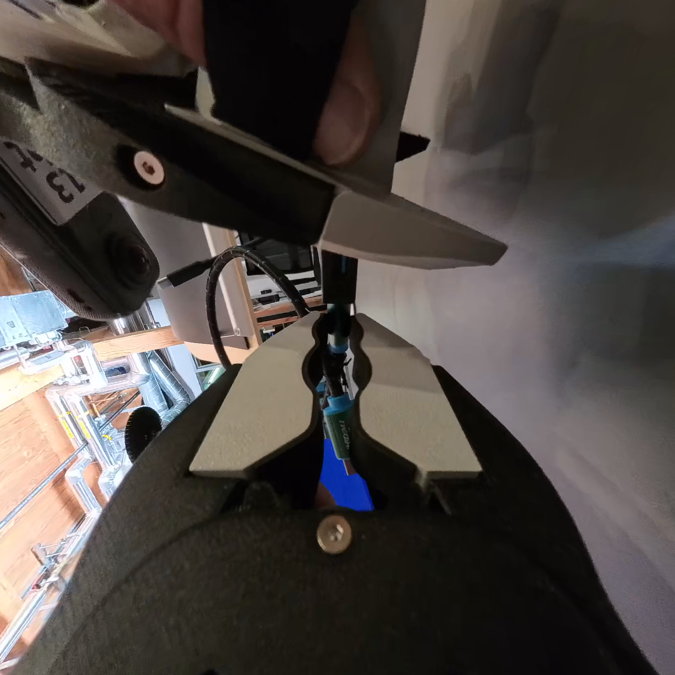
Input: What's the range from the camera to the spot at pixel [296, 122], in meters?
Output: 0.061 m
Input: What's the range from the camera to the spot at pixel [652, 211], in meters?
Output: 0.066 m
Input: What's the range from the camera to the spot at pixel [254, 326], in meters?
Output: 0.439 m
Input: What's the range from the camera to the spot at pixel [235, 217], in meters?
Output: 0.065 m
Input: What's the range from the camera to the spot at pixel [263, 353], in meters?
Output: 0.098 m
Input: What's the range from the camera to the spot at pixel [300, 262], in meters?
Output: 2.308 m
